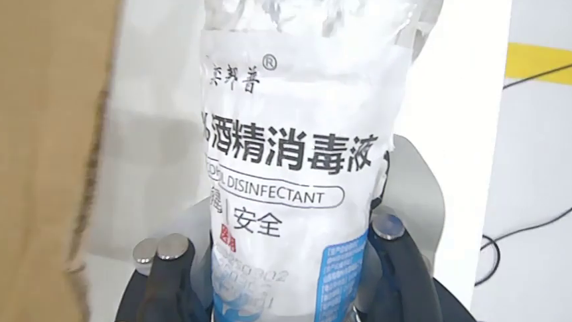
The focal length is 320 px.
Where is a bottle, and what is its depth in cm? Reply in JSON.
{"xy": [324, 0], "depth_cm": 5.9}
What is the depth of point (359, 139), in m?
0.07
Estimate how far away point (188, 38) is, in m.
0.26
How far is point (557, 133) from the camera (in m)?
0.90
